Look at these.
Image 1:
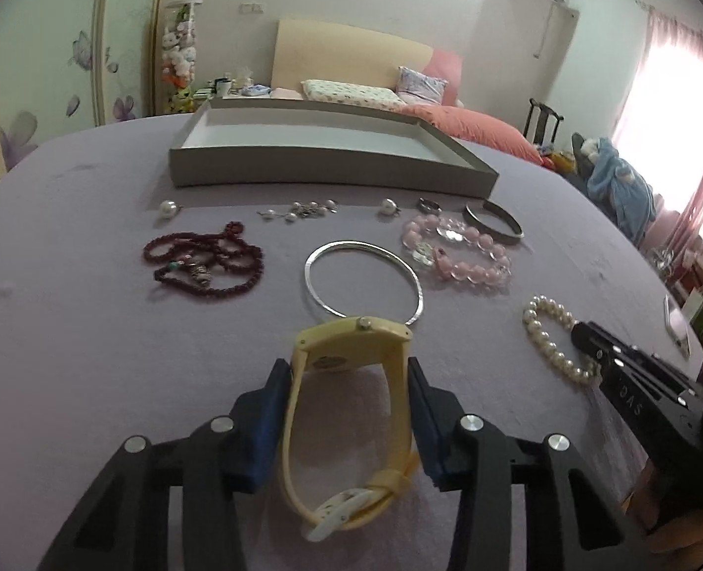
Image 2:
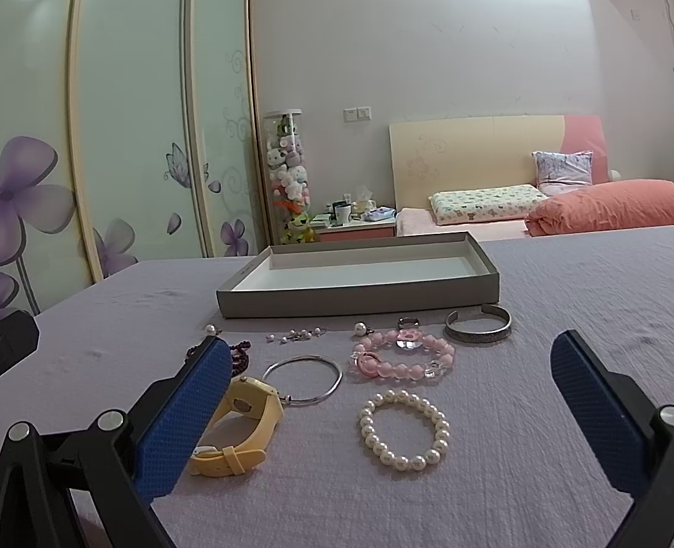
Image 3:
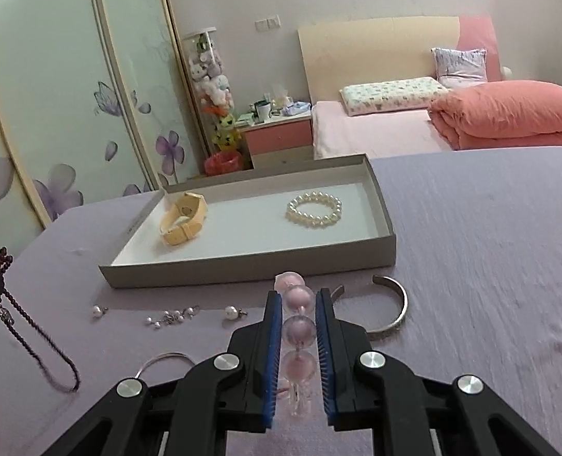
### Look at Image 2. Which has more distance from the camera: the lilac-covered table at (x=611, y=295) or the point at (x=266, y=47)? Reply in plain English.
Of the point at (x=266, y=47) and the lilac-covered table at (x=611, y=295), the one with the larger depth is the point at (x=266, y=47).

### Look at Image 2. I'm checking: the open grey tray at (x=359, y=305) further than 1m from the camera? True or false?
False

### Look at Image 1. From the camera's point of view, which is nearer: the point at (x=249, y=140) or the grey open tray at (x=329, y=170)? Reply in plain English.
Of the two, the point at (x=249, y=140) and the grey open tray at (x=329, y=170), the one nearest the camera is the grey open tray at (x=329, y=170).

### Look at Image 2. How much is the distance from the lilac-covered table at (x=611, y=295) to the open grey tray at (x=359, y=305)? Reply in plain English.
The distance separating the lilac-covered table at (x=611, y=295) and the open grey tray at (x=359, y=305) is roughly 0.286m.

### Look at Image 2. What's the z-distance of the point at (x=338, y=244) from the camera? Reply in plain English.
Seen from the camera, the point at (x=338, y=244) lies at a depth of 0.620m.

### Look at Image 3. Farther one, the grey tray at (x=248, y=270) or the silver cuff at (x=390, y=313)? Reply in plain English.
From the camera's viewpoint, the farther of the grey tray at (x=248, y=270) and the silver cuff at (x=390, y=313) is the grey tray.

